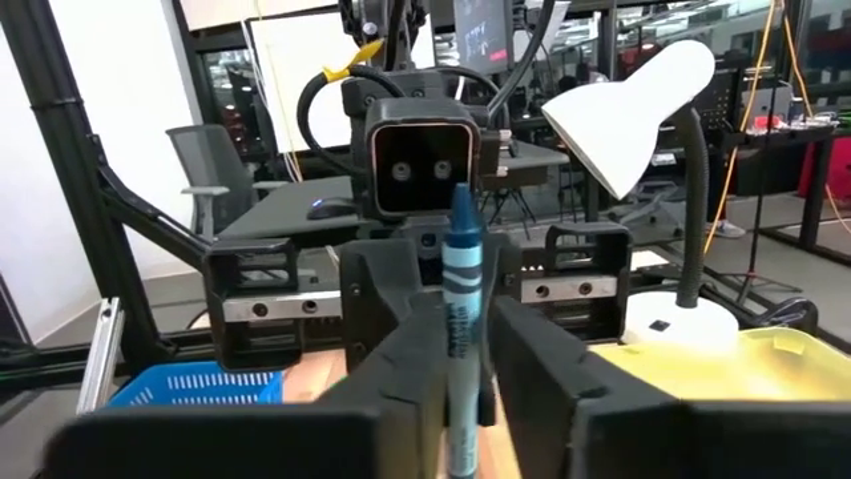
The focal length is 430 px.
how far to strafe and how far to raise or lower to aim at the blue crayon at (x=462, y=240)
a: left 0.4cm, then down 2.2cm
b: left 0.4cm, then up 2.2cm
b
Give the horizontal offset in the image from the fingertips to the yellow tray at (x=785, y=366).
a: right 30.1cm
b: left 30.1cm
a
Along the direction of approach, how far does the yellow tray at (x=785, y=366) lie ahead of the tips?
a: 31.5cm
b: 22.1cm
b
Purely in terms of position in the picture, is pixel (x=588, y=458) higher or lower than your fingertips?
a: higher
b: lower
b
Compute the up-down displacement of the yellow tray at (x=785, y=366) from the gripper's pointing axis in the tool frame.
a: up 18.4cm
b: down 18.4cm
b
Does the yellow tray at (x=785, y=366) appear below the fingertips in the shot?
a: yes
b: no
a
